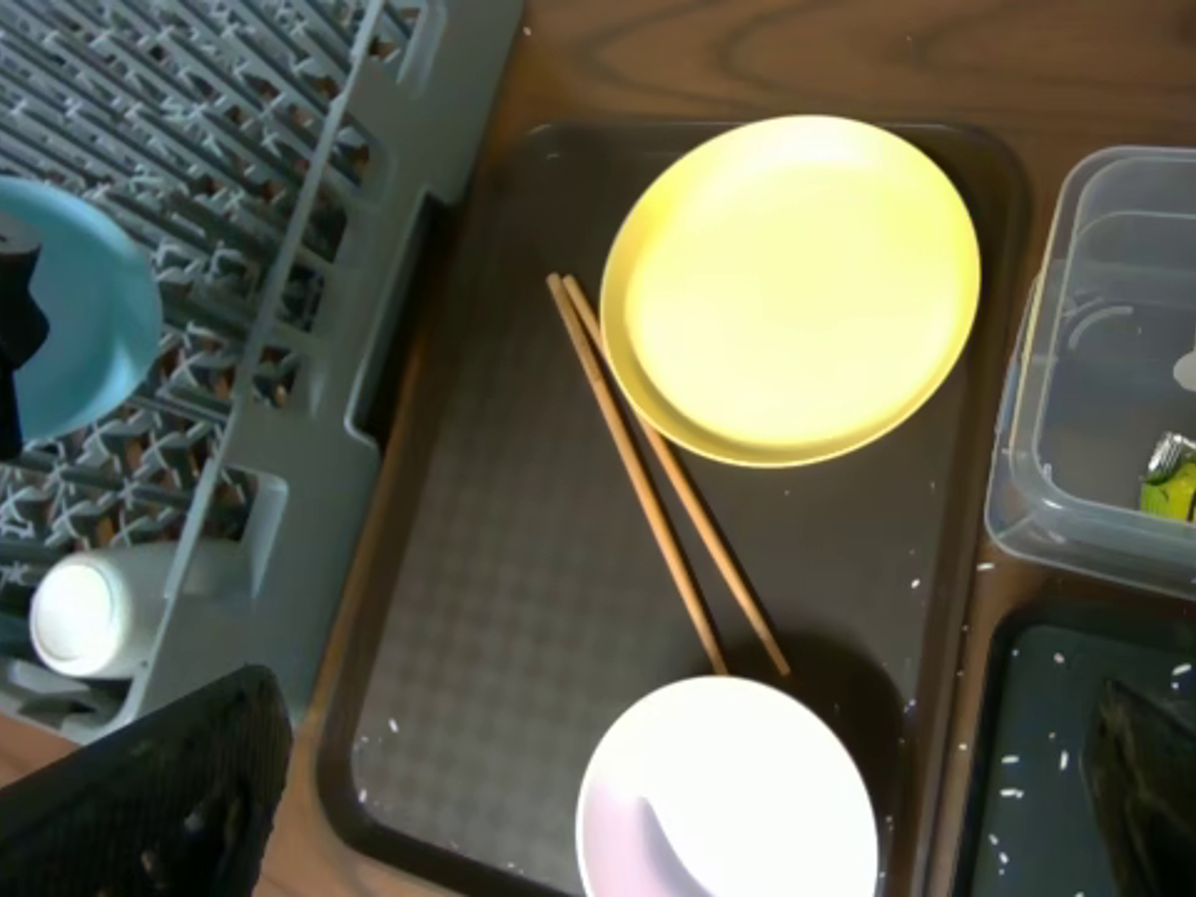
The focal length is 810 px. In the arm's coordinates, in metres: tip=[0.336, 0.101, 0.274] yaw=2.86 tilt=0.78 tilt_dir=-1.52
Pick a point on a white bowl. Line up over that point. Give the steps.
White bowl: pixel (723, 806)
Going straight down, the gripper lands at: (877, 705)
Offset right in the image ≈ -0.066 m
Offset up in the image ≈ -0.042 m
Image right, in the arm's axes = (cos(yaw), sin(yaw)) = (cos(2.86), sin(2.86)) = (-0.961, 0.278)
Image up, in the arm's axes = (-sin(yaw), cos(yaw)) = (-0.278, -0.961)
Move = offset right × image right + offset up × image up = -0.066 × (-0.961, 0.278) + (-0.042) × (-0.278, -0.961) = (0.075, 0.022) m
New position = tip + move = (0.336, 0.101) + (0.075, 0.022) = (0.411, 0.123) m
Distance to move = √(0.075² + 0.022²) = 0.078 m
Lined up already (within 0.02 m)? 0.078 ≥ 0.02, so no
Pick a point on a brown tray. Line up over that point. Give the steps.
Brown tray: pixel (529, 631)
Going straight down, the gripper lands at: (877, 705)
Offset right in the image ≈ -0.169 m
Offset up in the image ≈ 0.034 m
Image right, in the arm's axes = (cos(yaw), sin(yaw)) = (cos(2.86), sin(2.86)) = (-0.961, 0.278)
Image up, in the arm's axes = (-sin(yaw), cos(yaw)) = (-0.278, -0.961)
Move = offset right × image right + offset up × image up = -0.169 × (-0.961, 0.278) + 0.034 × (-0.278, -0.961) = (0.153, -0.080) m
New position = tip + move = (0.336, 0.101) + (0.153, -0.080) = (0.489, 0.021) m
Distance to move = √(0.153² + (-0.080)²) = 0.173 m
Lined up already (within 0.02 m)? 0.173 ≥ 0.02, so no
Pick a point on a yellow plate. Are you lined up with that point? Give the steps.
Yellow plate: pixel (791, 285)
Going straight down, the gripper lands at: (877, 705)
Offset right in the image ≈ -0.030 m
Offset up in the image ≈ 0.203 m
Image right, in the arm's axes = (cos(yaw), sin(yaw)) = (cos(2.86), sin(2.86)) = (-0.961, 0.278)
Image up, in the arm's axes = (-sin(yaw), cos(yaw)) = (-0.278, -0.961)
Move = offset right × image right + offset up × image up = -0.030 × (-0.961, 0.278) + 0.203 × (-0.278, -0.961) = (-0.028, -0.203) m
New position = tip + move = (0.336, 0.101) + (-0.028, -0.203) = (0.308, -0.102) m
Distance to move = √((-0.028)² + (-0.203)²) = 0.205 m
Lined up (within 0.02 m)? 0.205 ≥ 0.02, so no
